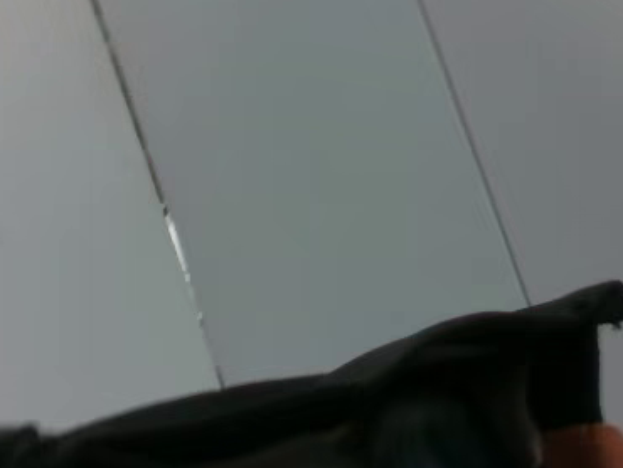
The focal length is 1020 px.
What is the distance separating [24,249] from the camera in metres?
0.875

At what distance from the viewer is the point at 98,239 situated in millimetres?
911

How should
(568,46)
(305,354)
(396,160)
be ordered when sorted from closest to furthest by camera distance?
(568,46) < (396,160) < (305,354)

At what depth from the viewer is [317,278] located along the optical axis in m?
0.782

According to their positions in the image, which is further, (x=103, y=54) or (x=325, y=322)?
(x=103, y=54)

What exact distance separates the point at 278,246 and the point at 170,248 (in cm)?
16.9

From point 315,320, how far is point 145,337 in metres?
0.194

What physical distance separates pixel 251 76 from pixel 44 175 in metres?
0.226

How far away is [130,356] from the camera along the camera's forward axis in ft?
2.965

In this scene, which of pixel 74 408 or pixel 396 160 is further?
pixel 74 408

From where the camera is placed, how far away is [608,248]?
573 mm

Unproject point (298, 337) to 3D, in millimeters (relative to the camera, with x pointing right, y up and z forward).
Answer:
(-10, -84, 820)

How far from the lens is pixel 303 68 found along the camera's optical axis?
29.20 inches

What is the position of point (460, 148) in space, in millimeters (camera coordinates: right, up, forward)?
(94, 54, 641)

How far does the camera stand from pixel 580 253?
0.588 metres

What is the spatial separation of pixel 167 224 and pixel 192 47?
0.180 metres

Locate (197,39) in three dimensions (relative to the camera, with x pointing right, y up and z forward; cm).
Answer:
(-9.4, 16.0, 84.1)

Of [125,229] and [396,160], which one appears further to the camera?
[125,229]

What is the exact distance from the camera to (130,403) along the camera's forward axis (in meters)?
0.897

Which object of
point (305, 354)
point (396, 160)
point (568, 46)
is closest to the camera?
point (568, 46)

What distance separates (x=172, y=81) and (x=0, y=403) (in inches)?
12.00

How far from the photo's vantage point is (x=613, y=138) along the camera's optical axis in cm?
55.7

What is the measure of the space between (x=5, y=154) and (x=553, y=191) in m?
0.499
